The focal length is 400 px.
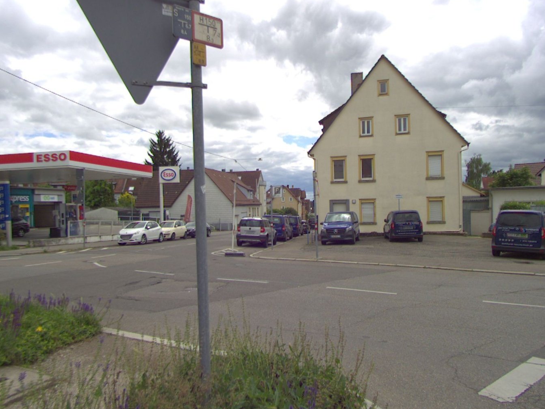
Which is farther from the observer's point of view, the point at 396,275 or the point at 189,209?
the point at 189,209

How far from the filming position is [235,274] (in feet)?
35.1

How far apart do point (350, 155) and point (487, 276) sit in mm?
19766

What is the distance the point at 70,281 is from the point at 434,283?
28.0 ft

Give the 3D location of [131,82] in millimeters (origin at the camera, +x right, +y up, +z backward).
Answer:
(-925, 771, -2604)

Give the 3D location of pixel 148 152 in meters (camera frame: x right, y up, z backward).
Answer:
(-24.49, 9.89, -78.11)

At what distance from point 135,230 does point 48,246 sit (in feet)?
19.1

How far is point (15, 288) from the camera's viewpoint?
825cm

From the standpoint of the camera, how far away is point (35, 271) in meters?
10.7

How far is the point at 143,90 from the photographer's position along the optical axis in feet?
8.69

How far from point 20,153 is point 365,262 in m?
22.9

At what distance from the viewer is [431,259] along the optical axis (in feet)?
45.4

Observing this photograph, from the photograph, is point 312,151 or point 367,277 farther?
point 312,151

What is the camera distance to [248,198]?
67.8 m

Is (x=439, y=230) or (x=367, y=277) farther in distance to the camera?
(x=439, y=230)

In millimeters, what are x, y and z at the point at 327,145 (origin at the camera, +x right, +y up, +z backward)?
(4008, 4150, -30153)

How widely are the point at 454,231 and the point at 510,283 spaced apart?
62.5 feet

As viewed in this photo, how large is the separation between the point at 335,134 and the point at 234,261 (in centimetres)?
1824

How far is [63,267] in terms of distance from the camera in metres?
11.7

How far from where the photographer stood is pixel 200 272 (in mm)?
11162

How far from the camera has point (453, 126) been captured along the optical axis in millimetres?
28562

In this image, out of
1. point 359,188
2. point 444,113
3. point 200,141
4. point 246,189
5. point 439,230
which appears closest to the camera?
point 200,141

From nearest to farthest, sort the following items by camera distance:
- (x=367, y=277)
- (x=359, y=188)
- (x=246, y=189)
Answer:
(x=367, y=277) → (x=359, y=188) → (x=246, y=189)
